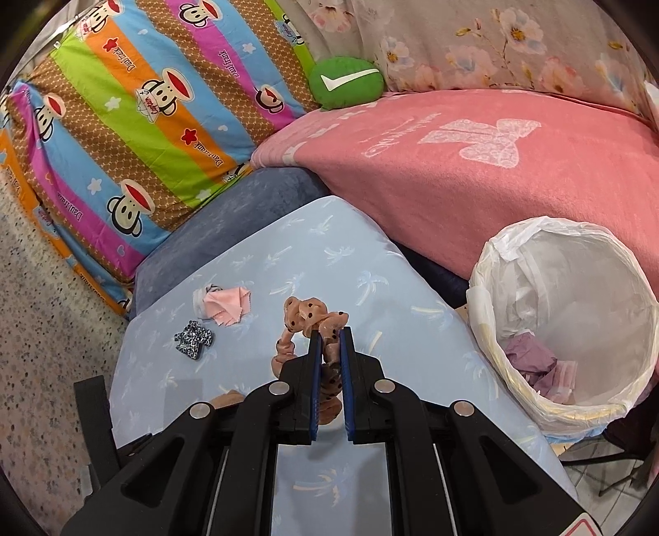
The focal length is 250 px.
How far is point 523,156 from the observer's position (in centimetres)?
29.4

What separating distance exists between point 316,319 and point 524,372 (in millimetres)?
351

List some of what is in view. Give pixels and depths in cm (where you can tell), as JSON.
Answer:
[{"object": "white-lined bin", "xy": [564, 313]}, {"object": "brown dotted scrunchie", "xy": [307, 315], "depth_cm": 13.6}, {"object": "light-blue board", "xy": [370, 280], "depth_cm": 31.2}]

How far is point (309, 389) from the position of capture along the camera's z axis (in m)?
0.080

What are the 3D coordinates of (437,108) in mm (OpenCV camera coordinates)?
(313, -497, 582)

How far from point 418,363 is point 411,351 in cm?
1.6

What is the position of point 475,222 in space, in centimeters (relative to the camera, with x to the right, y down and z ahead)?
(23.8, -9.0, 36.5)

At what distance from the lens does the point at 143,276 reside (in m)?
0.723

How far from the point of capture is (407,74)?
81.6 centimetres

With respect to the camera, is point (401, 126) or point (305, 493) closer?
point (305, 493)

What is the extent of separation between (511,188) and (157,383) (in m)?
0.638

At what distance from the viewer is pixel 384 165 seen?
18.22 inches

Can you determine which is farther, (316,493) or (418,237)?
(418,237)

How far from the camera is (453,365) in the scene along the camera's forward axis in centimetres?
20.1

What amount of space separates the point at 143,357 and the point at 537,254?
0.706 meters

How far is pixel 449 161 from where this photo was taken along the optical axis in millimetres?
358

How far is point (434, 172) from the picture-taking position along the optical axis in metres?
0.377

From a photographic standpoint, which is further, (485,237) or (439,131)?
(439,131)
